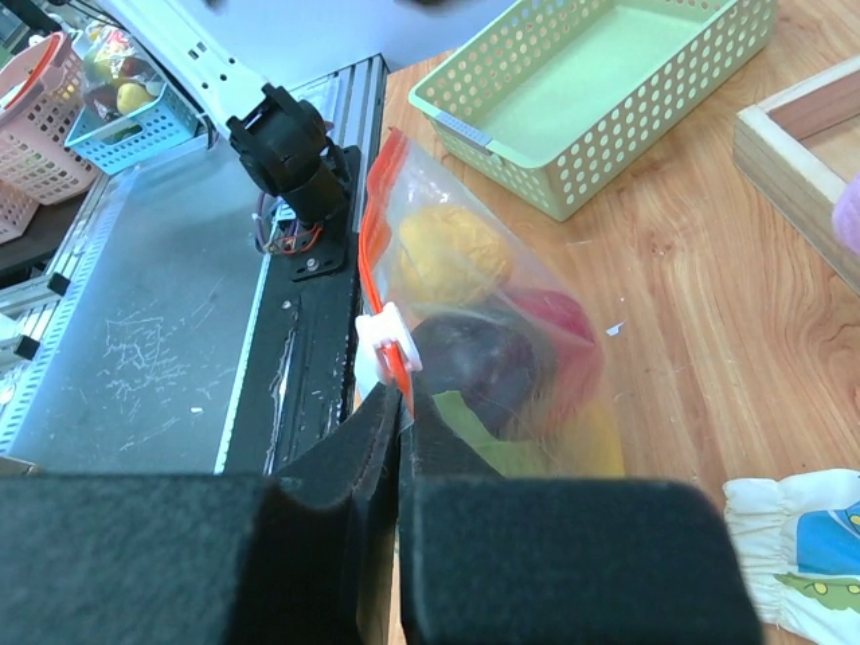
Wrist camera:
Q: To get my fingers lined up with the bag at (508,355), which way and how far do I move sideways? (Unit: centimetres) Roughly is fine. Tell me briefly.
A: Just about 4 cm right.
Q: Determine the axial distance between the fingertips and the bag at (508,355). (Unit: centimetres) Roughly is fine. Tell me briefly.
A: The bag at (508,355): 3 cm.
